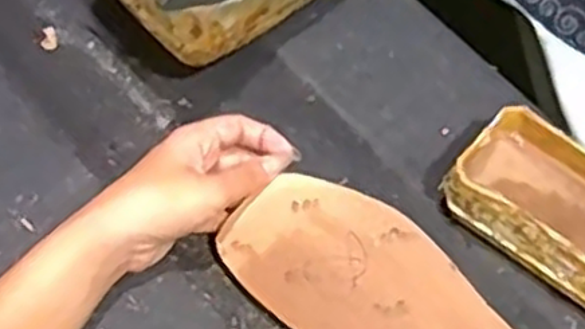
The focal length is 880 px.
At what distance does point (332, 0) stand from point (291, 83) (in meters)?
0.069

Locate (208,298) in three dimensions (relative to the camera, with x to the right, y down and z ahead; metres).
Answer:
(-0.047, 0.075, 0.482)

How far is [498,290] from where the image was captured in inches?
19.48

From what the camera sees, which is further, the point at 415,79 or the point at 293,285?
the point at 415,79

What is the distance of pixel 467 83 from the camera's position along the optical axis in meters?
0.561

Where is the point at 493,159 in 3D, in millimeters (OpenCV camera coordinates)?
(117, -3, 513)

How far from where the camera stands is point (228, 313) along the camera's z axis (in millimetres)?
481

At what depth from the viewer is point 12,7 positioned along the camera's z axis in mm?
587

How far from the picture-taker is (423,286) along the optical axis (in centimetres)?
47.4

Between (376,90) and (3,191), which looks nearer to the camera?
(3,191)

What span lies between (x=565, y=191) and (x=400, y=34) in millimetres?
148

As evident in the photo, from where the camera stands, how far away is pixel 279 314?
48.2cm

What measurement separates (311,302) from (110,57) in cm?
23.0

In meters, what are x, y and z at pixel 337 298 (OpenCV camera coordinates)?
(0.024, 0.073, 0.474)

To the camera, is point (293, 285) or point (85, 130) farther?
point (85, 130)

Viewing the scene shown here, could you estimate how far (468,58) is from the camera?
0.570 metres

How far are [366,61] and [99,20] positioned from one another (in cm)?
18.6

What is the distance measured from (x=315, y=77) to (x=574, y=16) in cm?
19.0

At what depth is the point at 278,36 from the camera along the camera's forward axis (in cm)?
56.3

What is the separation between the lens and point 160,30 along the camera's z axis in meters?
0.509

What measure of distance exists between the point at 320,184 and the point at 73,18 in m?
0.230
